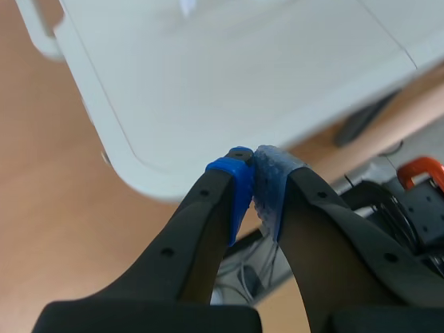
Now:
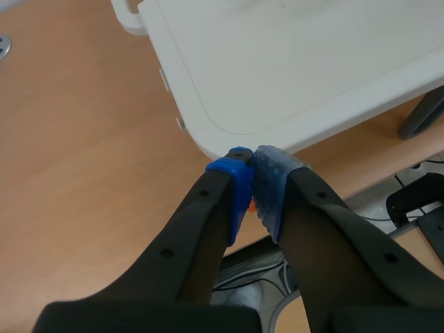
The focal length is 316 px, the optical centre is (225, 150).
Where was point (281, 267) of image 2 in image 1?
[239, 269]
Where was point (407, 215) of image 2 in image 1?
hidden
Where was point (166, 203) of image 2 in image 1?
[108, 227]
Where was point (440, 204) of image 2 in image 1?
[376, 208]
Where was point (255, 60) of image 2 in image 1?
[180, 87]
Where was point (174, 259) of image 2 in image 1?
on the gripper
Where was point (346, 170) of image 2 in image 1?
hidden
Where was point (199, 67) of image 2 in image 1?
[121, 96]
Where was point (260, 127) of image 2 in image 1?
[187, 159]
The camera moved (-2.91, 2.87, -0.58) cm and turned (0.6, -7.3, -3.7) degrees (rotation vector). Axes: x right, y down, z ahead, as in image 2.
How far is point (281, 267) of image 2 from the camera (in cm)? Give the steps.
Same point in image 1: (239, 269)
Lens distortion: small
With the camera's turn undone = (239, 269) rotated by (-0.6, 7.3, 3.7) degrees = (272, 276)
Disparity in x = 272 − 281 = -9 px, too small to triangulate
Depth by eye ≈ 103.0 cm
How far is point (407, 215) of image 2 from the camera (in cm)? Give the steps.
Same point in image 1: hidden, so can't triangulate
Depth by eye ≈ 50.3 cm
